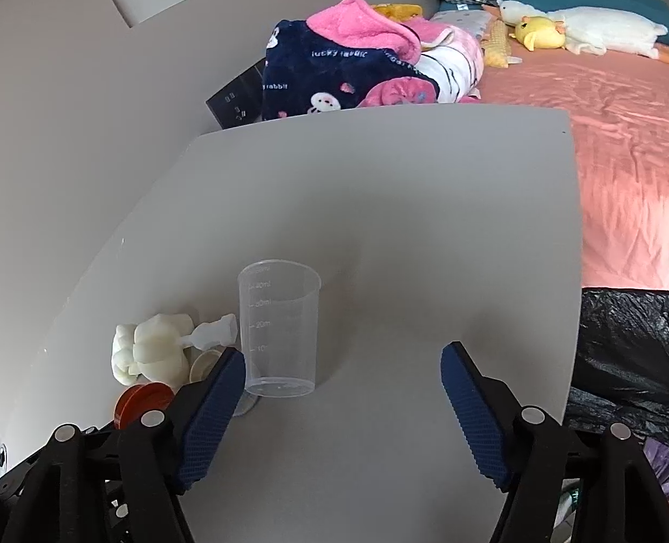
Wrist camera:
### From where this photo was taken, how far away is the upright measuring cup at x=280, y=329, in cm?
14.5 cm.

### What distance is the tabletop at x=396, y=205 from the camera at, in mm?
206 mm.

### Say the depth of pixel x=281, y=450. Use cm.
13.9 cm.

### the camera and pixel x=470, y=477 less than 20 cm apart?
Yes.

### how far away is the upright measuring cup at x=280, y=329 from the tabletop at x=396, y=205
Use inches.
4.4 in.

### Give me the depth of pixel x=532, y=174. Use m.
0.179 m.

